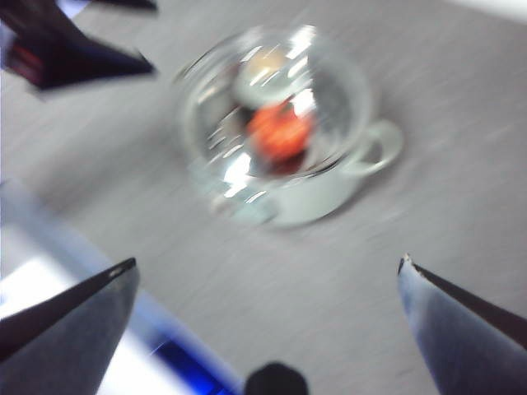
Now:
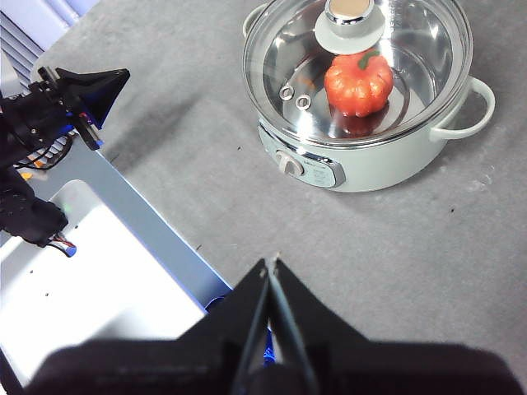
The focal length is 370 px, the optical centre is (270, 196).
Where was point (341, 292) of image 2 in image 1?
[279, 322]
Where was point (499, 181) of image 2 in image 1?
[408, 210]
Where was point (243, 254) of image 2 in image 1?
[181, 294]
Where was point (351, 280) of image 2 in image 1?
[287, 309]
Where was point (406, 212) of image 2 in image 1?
[333, 242]
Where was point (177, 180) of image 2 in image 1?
[111, 224]
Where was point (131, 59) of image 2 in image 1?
[62, 107]
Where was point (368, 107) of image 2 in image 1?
[293, 148]
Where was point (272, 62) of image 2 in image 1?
[205, 110]
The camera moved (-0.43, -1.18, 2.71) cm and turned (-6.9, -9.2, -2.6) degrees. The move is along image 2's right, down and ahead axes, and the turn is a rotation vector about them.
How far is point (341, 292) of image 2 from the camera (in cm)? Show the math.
Match in image 1: (279, 322)
Lens distortion: small
Corrected for the turn = (279, 322) rotated by (6.9, 9.2, 2.6) degrees = (333, 277)
Shift in y = 277 - 292 = -15 px
Pixels from centre = 277 - 196 = 81 px
Depth = (focal length × move down - pixels from centre × move ahead) / shift = (370 × (-1.18) - 81 × 2.71) / (-15) = (-436.6 - 219.51) / (-15) = -656.11 / (-15) = 43.7 cm
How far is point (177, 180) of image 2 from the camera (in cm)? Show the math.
Match in image 1: (111, 224)
Lens distortion: small
Corrected for the turn = (111, 224) rotated by (6.9, 9.2, 2.6) degrees = (177, 173)
Shift in y = 173 - 180 = -7 px, too small to triangulate
Depth ≈ 56.0 cm
